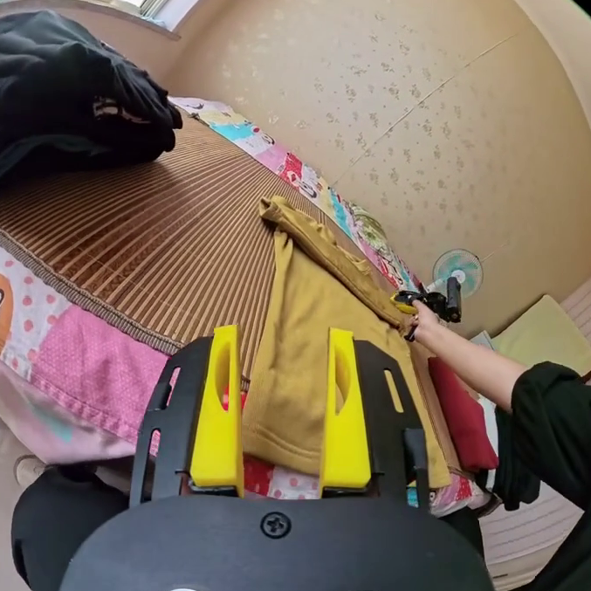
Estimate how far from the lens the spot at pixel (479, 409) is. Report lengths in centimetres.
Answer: 69.0 centimetres.
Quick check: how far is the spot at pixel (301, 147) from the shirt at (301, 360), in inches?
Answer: Roughly 65.2 inches in a straight line.
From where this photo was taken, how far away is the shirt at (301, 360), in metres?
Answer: Around 0.316 metres.
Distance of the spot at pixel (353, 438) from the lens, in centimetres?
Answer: About 6.7 centimetres.
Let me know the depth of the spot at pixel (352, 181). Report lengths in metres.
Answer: That's 1.664 metres.
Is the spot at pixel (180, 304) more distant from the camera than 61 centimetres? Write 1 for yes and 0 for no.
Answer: 0
